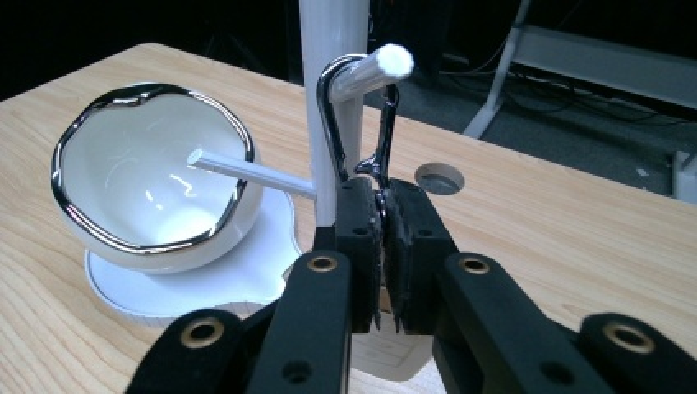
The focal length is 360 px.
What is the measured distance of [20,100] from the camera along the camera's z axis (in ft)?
1.541

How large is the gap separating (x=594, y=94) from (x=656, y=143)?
364mm

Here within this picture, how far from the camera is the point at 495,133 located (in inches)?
60.08

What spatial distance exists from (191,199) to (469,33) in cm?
192.3

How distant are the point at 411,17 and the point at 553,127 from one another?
79.6 cm

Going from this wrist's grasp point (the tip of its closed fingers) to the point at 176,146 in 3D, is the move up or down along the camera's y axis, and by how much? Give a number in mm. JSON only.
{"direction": "up", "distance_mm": 46}

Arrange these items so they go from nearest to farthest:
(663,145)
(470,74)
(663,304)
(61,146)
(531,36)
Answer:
(61,146), (663,304), (531,36), (663,145), (470,74)

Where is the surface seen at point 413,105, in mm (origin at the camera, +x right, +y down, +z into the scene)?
(309, -429, 1687)

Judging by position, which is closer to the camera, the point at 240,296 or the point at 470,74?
the point at 240,296

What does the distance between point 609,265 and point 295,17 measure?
157.7cm

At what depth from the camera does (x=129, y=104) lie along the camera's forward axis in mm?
228

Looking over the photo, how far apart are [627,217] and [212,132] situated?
0.373 metres

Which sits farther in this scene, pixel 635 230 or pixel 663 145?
pixel 663 145

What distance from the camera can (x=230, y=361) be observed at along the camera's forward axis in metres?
0.053

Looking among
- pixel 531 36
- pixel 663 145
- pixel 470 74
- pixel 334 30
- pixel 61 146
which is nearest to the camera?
pixel 334 30

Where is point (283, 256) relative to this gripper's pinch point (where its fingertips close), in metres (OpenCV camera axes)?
(-0.059, 0.041, 0.168)

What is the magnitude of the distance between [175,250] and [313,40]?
0.560ft

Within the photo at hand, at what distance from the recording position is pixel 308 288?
66 mm

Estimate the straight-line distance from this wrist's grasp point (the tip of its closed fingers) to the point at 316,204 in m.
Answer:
0.043

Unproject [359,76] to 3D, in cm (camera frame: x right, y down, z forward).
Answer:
(0.2, -2.5, 7.4)

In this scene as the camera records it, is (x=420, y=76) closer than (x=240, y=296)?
No

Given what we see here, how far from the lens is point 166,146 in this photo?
0.921ft

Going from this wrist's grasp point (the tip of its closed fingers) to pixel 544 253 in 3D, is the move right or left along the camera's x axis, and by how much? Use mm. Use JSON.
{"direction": "right", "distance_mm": 157}

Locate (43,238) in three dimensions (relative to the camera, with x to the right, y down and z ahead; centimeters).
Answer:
(-26.5, 3.7, 30.9)

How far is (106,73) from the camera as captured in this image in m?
0.523

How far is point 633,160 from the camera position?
4.621 ft

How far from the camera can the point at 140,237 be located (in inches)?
10.52
